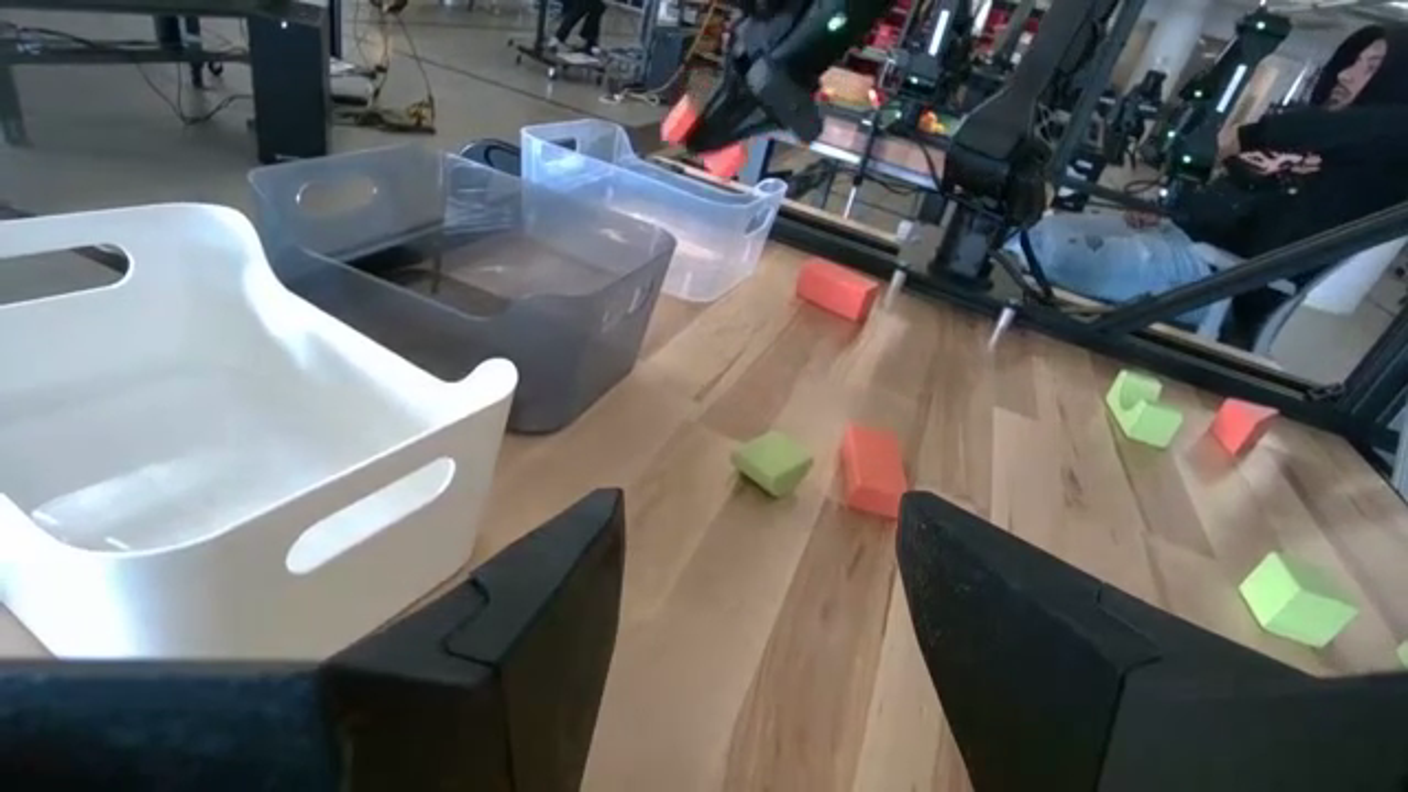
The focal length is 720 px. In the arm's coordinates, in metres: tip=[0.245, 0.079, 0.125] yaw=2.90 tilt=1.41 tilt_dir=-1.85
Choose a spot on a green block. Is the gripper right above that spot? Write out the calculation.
Green block: pixel (1303, 612)
Spot straight below the gripper: below the picture
Error right in the picture ≈ 0.327 m
Error up in the picture ≈ 0.172 m
Picture right, in the arm's axes = (cos(yaw), sin(yaw)) = (cos(2.90), sin(2.90)) = (-0.971, 0.239)
Picture up, in the arm's axes = (-sin(yaw), cos(yaw)) = (-0.239, -0.971)
Move = error right × picture right + error up × picture up = 0.327 × (-0.971, 0.239) + 0.172 × (-0.239, -0.971) = (-0.359, -0.089) m
Goal = tip + move = (0.245, 0.079) + (-0.359, -0.089) = (-0.114, -0.010) m
Length of the move = √((-0.359)² + (-0.089)²) = 0.370 m
Lined up (within 0.02 m)? 0.370 ≥ 0.02, so no
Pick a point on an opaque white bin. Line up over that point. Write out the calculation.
Opaque white bin: pixel (247, 465)
Spot straight below the gripper: below the picture
Error right in the picture ≈ -0.178 m
Error up in the picture ≈ 0.160 m
Picture right, in the arm's axes = (cos(yaw), sin(yaw)) = (cos(2.90), sin(2.90)) = (-0.971, 0.239)
Picture up, in the arm's axes = (-sin(yaw), cos(yaw)) = (-0.239, -0.971)
Move = error right × picture right + error up × picture up = -0.178 × (-0.971, 0.239) + 0.160 × (-0.239, -0.971) = (0.135, -0.198) m
Goal = tip + move = (0.245, 0.079) + (0.135, -0.198) = (0.380, -0.119) m
Length of the move = √(0.135² + (-0.198)²) = 0.240 m
Lined up before moving (within 0.02 m)? 0.240 ≥ 0.02, so no
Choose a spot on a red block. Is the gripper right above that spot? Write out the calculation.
Red block: pixel (872, 465)
Spot straight below the gripper: below the picture
Error right in the picture ≈ 0.110 m
Error up in the picture ≈ 0.236 m
Picture right, in the arm's axes = (cos(yaw), sin(yaw)) = (cos(2.90), sin(2.90)) = (-0.971, 0.239)
Picture up, in the arm's axes = (-sin(yaw), cos(yaw)) = (-0.239, -0.971)
Move = error right × picture right + error up × picture up = 0.110 × (-0.971, 0.239) + 0.236 × (-0.239, -0.971) = (-0.163, -0.203) m
Goal = tip + move = (0.245, 0.079) + (-0.163, -0.203) = (0.082, -0.124) m
Length of the move = √((-0.163)² + (-0.203)²) = 0.260 m
Lined up (within 0.02 m)? 0.260 ≥ 0.02, so no
